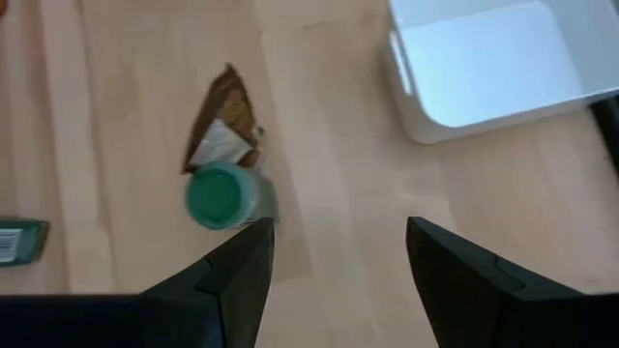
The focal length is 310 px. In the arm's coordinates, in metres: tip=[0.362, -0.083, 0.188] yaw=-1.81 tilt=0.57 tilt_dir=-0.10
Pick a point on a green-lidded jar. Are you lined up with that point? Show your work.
Green-lidded jar: at (230, 194)
Where the gripper would land: (340, 235)
Offset right in the image: about -0.070 m
Offset up in the image: about 0.024 m
Image right, in the arm's axes = (cos(yaw), sin(yaw)) = (cos(-1.81), sin(-1.81)) = (-0.237, -0.972)
Image up, in the arm's axes = (-sin(yaw), cos(yaw)) = (0.972, -0.237)
Move = offset right * image right + offset up * image up = -0.070 * (-0.237, -0.972) + 0.024 * (0.972, -0.237) = (0.040, 0.062) m
Goal = tip + move = (0.362, -0.083) + (0.040, 0.062) = (0.402, -0.021) m
Distance to move = sqrt(0.040^2 + 0.062^2) = 0.074 m
Lined up (within 0.02 m)? 0.074 >= 0.02, so no
